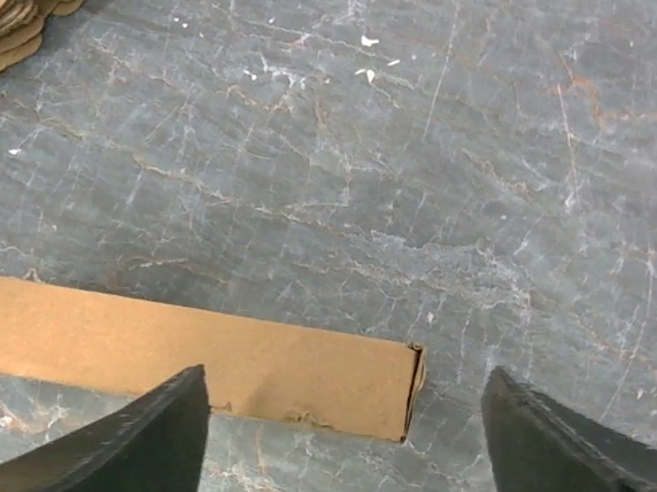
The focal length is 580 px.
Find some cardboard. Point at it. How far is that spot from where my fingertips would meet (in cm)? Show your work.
Where the fingertips would meet: pixel (345, 378), depth ≈ 15.0 cm
Cardboard: pixel (106, 343), depth ≈ 18.1 cm
Forward = object depth - fingertip depth = 18.1 - 15.0 = 3.1 cm
Right of the fingertips ≈ -7.5 cm
Down from the fingertips ≈ -0.7 cm
Straight-line distance = sqrt(forward^2 + right^2 + down^2) = sqrt(3.1^2 + (-7.5)^2 + (-0.7)^2) = 8.1 cm
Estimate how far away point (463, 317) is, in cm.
32.0
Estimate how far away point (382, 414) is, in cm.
18.0
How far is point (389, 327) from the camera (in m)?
0.32
